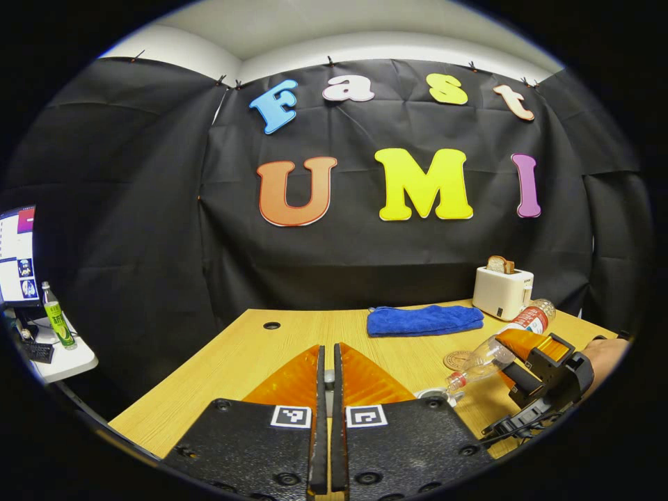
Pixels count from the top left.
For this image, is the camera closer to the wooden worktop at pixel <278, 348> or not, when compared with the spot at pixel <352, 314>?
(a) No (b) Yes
(b)
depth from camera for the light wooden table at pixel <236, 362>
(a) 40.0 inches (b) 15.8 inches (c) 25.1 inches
(b)
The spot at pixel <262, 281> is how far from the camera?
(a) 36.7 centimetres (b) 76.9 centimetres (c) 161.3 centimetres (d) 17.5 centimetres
(b)
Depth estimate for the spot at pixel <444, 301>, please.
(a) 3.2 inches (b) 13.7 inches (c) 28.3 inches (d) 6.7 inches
(c)
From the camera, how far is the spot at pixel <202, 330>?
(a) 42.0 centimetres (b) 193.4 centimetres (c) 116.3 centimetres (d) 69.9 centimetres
(d)
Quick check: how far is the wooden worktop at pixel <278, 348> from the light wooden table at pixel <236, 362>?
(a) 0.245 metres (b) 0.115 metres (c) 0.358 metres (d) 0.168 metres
(b)
